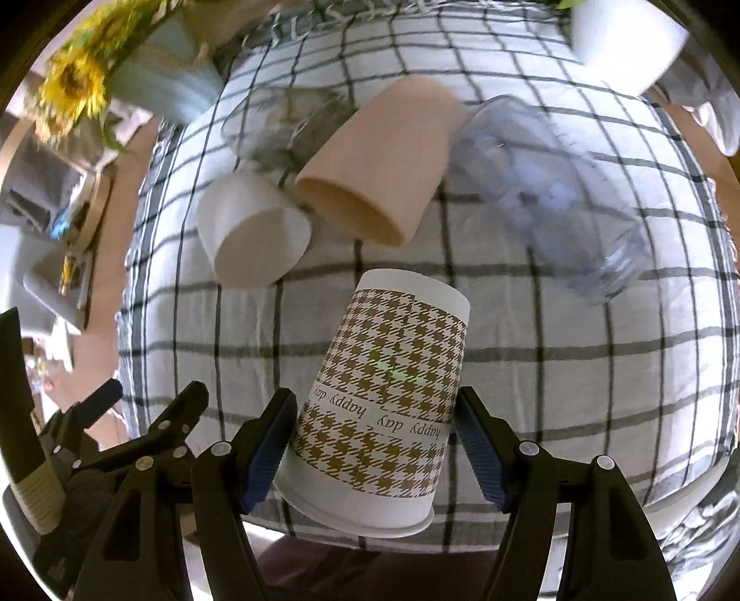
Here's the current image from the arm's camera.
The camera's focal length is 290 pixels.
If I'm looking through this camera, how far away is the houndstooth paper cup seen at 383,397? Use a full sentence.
The estimated depth of the houndstooth paper cup seen at 383,397 from the camera is 87 mm.

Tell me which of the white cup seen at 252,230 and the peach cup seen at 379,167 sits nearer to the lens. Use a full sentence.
Out of the white cup seen at 252,230 and the peach cup seen at 379,167, closest to the camera is the peach cup.

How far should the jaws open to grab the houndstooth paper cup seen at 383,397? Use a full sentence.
The span of the houndstooth paper cup seen at 383,397 from edge to edge is 52 mm.

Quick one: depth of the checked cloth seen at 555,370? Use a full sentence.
The checked cloth seen at 555,370 is at a depth of 151 mm.

